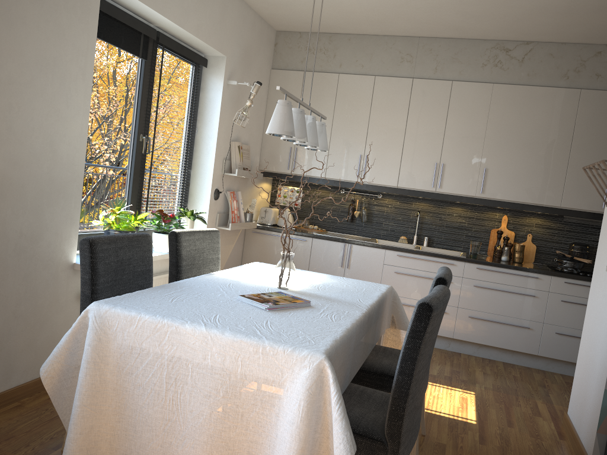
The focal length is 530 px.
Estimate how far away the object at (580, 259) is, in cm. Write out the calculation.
Edges: (564, 255), (592, 262)
Physical size ~ 25.8 cm
Size in the image = sqrt((592 - 564)**2 + (262 - 255)**2) = 29 px
Depth = focal length * physical size / size in the image = 530 * 25.8 / 29 = 471.5 cm
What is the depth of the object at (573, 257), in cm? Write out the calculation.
Edges: (555, 252), (592, 262)
Physical size ~ 33.6 cm
Size in the image = sqrt((592 - 555)**2 + (262 - 252)**2) = 38 px
Depth = focal length * physical size / size in the image = 530 * 33.6 / 38 = 468.6 cm
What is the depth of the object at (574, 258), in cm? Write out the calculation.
Edges: (555, 252), (592, 262)
Physical size ~ 33.5 cm
Size in the image = sqrt((592 - 555)**2 + (262 - 252)**2) = 38 px
Depth = focal length * physical size / size in the image = 530 * 33.5 / 38 = 467.2 cm
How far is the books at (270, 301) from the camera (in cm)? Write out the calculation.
Edges: (238, 297), (310, 305)
Physical size ~ 32.4 cm
Size in the image = sqrt((310 - 238)**2 + (305 - 297)**2) = 72 px
Depth = focal length * physical size / size in the image = 530 * 32.4 / 72 = 238.5 cm
